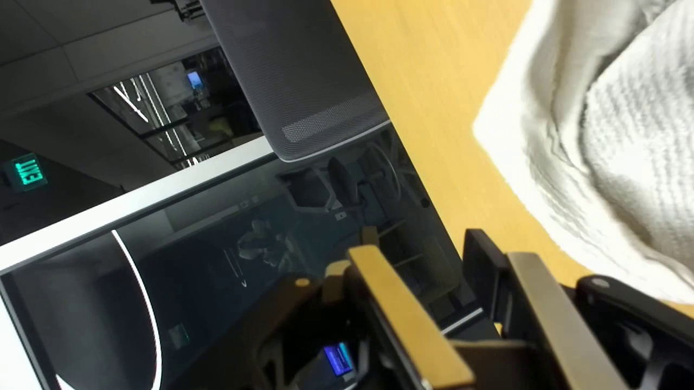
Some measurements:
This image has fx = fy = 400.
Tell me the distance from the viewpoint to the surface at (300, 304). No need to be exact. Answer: 0.10 m
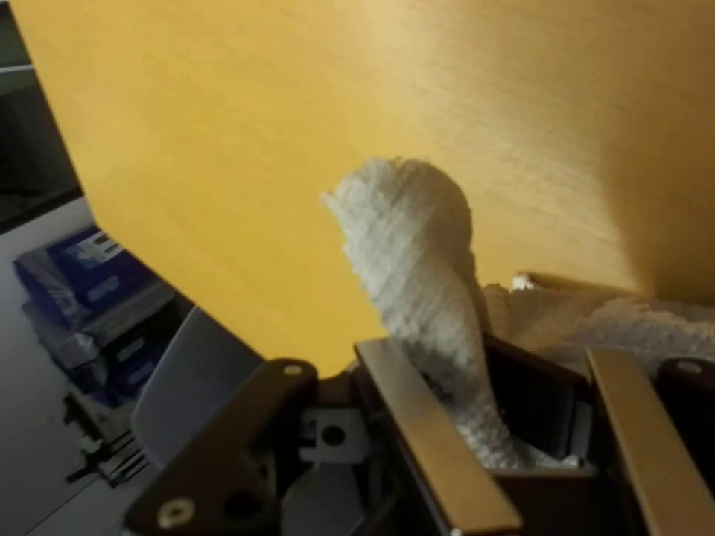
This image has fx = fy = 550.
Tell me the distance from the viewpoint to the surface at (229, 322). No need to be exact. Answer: 0.69 m
